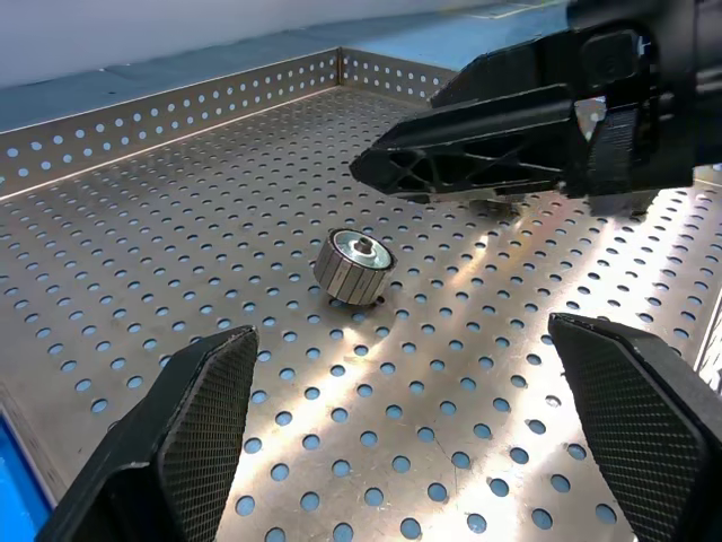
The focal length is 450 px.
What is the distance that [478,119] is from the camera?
137 mm

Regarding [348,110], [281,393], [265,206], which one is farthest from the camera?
[348,110]

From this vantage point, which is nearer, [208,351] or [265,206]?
[208,351]

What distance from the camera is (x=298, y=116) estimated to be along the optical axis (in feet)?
1.368

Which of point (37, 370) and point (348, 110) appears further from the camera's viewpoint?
point (348, 110)

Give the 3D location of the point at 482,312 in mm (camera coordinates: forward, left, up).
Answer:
(224, -61, -19)

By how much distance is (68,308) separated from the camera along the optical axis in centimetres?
22.5

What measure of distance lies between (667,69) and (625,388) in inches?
3.82

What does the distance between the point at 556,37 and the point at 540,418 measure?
0.139m

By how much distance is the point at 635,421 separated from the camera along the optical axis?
0.239 feet

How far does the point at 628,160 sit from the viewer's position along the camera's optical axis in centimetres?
12.9

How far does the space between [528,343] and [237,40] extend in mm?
583

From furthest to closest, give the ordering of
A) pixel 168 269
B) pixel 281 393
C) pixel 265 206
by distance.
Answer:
pixel 265 206, pixel 168 269, pixel 281 393

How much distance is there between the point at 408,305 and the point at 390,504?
3.88 inches

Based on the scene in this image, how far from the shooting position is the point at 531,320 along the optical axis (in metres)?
0.221

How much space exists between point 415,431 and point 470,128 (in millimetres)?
113

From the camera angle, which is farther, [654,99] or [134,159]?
[134,159]

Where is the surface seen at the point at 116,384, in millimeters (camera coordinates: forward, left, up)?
(191, 105, -47)

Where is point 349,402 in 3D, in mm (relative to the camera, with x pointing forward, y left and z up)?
(184, 5, -53)

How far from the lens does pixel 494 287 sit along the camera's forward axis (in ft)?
0.784

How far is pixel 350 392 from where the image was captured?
18.8cm

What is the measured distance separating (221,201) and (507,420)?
225 mm

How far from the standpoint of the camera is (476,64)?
16.7 cm
